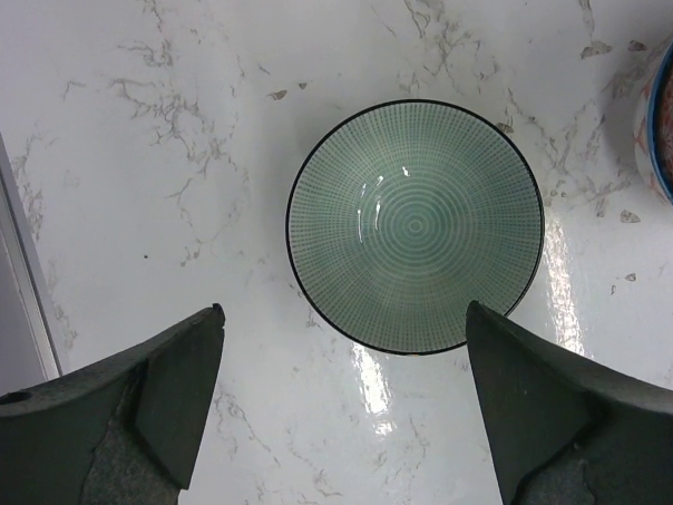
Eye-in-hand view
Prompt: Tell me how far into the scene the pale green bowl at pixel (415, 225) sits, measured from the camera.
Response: approx. 23.6 centimeters

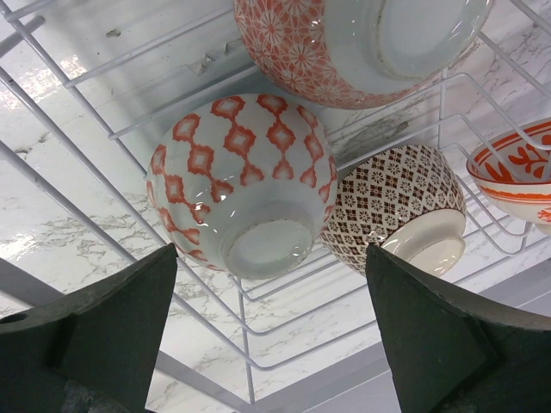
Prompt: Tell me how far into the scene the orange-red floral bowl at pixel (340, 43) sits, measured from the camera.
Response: approx. 12.0 centimeters

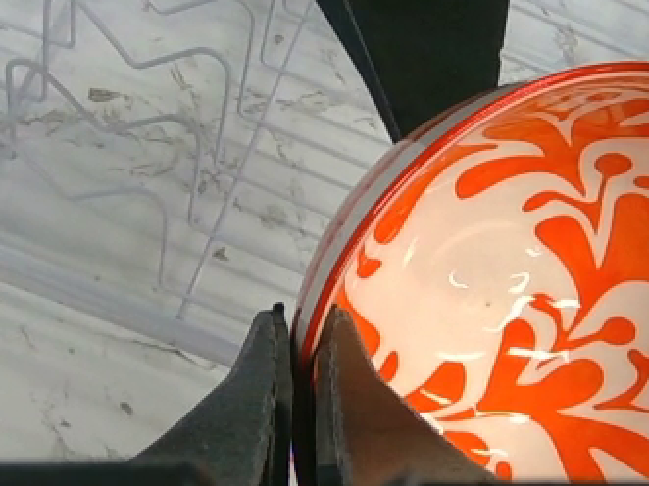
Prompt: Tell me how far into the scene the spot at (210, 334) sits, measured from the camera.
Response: approx. 36.6 centimeters

